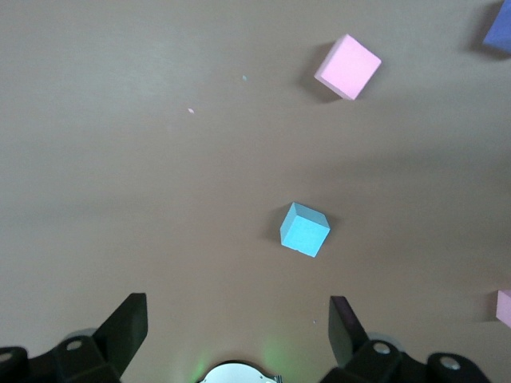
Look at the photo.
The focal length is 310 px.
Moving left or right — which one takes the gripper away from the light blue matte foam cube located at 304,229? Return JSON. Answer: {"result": "left"}
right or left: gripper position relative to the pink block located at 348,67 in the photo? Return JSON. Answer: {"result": "left"}
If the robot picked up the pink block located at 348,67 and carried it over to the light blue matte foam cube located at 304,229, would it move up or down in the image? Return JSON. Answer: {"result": "down"}
